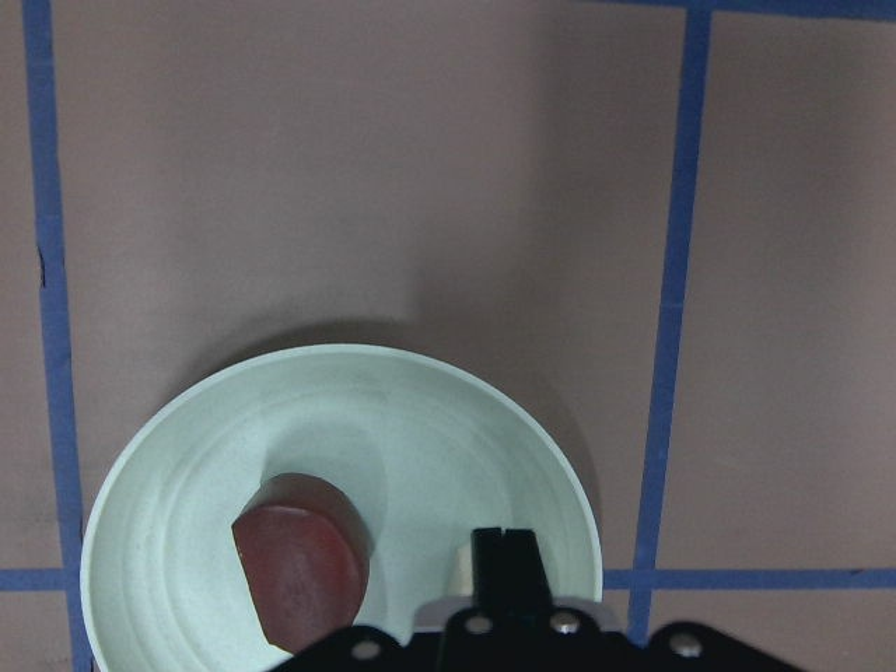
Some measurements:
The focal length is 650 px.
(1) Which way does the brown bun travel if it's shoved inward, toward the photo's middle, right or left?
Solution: right
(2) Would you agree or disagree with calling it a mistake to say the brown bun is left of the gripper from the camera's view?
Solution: disagree
